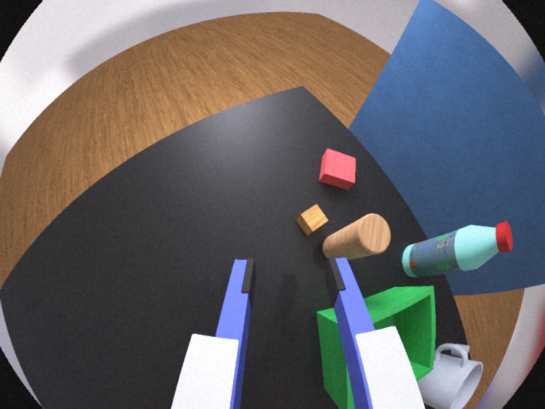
Prompt: How far is the block at pixel (337, 170) from me, looking through this camera?
(1) 241 mm (2) 142 mm (3) 687 mm (4) 407 mm
Response: 1

Prompt: Estimate the true distance between the block at pixel (337, 170) and the cube at pixel (312, 220).
(1) 163 mm (2) 81 mm
Response: 2

Prompt: What's the distance from my viewpoint to the bottle at pixel (456, 251)?
(1) 134 mm (2) 218 mm
Response: 1

